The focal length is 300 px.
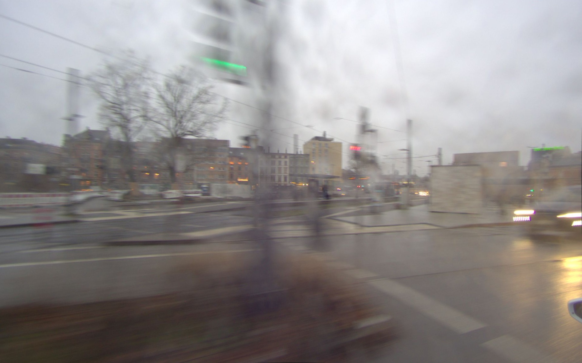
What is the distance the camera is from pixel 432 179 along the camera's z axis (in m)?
19.0

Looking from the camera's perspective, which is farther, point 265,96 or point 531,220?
point 531,220

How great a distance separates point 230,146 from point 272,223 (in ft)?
29.2

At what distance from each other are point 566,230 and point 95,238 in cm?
1425

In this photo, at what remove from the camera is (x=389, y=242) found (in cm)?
838

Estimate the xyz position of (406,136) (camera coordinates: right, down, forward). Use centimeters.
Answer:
(964, -387, 2528)

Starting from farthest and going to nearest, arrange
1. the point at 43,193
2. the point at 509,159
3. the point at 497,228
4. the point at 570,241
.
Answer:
the point at 509,159
the point at 43,193
the point at 497,228
the point at 570,241

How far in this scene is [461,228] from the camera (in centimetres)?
1814

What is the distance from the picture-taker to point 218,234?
945 centimetres

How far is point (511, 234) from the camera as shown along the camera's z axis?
32.8 ft

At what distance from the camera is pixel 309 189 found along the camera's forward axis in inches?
1326

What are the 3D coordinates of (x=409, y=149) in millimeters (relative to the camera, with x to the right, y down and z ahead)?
(9772, -2786, 25205)

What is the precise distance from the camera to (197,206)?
65.9ft

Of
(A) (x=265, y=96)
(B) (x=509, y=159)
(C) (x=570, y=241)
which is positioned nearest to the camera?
(A) (x=265, y=96)

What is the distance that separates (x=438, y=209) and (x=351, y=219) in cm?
825

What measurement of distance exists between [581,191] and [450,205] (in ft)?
31.6

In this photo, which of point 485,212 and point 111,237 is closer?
point 111,237

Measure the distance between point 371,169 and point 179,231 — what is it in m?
11.3

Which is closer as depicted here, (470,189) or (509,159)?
(470,189)

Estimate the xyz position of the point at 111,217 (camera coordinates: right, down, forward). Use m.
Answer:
(-8.63, 1.54, 14.16)

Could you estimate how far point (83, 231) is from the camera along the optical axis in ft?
32.3

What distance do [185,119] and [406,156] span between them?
38480 mm

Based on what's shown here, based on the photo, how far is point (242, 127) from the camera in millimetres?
11470
